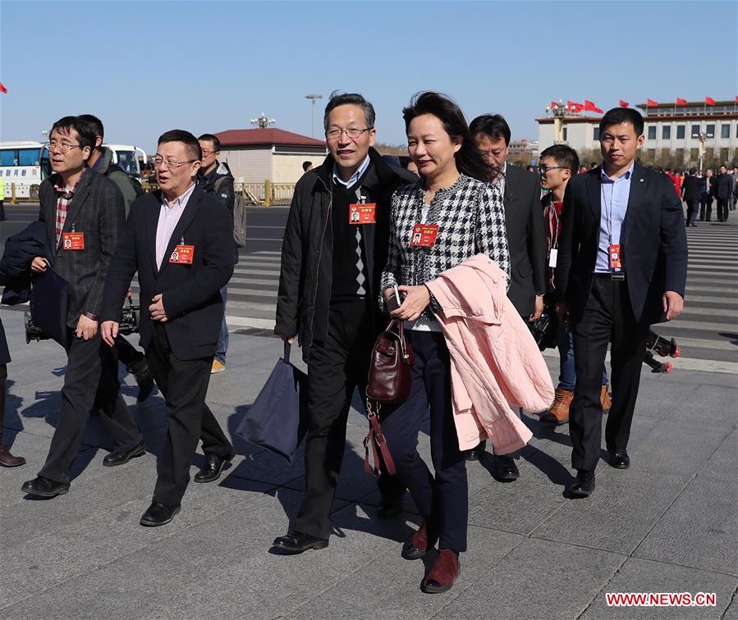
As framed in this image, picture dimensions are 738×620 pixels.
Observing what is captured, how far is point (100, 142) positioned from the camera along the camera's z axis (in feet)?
17.0

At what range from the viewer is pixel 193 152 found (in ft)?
14.7

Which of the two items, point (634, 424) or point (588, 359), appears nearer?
point (588, 359)

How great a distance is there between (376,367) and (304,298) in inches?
28.7

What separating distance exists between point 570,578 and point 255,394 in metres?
3.65

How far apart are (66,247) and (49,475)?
48.6 inches

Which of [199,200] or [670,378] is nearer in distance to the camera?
[199,200]

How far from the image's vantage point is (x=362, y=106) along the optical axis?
13.0ft

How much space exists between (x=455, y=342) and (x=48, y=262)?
102 inches

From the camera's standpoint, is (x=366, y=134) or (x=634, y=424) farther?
(x=634, y=424)

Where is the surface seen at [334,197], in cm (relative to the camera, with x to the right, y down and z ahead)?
(-16, -52, 404)

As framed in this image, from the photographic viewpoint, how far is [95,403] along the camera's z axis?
5227mm

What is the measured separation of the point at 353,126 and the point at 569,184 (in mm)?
1620

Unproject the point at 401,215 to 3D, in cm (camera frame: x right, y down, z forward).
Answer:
(14, -39, 366)

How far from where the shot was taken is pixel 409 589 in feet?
11.6

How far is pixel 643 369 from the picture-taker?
7.69m

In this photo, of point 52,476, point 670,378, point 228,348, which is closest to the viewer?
point 52,476

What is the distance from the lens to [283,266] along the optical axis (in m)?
4.18

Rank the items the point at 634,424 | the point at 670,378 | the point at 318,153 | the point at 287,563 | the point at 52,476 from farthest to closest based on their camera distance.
the point at 318,153 > the point at 670,378 > the point at 634,424 > the point at 52,476 > the point at 287,563

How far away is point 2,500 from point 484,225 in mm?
2942

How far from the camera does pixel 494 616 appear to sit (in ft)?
10.8

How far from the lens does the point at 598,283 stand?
15.7 ft

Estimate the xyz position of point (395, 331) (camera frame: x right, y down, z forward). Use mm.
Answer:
(106, 88, 3562)
